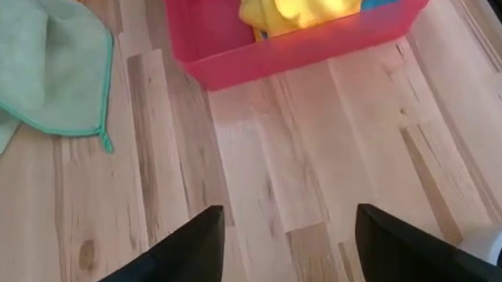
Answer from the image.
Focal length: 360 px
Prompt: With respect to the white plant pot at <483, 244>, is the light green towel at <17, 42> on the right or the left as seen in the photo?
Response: Left.

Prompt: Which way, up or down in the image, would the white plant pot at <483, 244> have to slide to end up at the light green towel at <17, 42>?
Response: Up.

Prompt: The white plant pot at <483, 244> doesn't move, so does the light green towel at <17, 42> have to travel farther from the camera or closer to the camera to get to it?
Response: Closer.

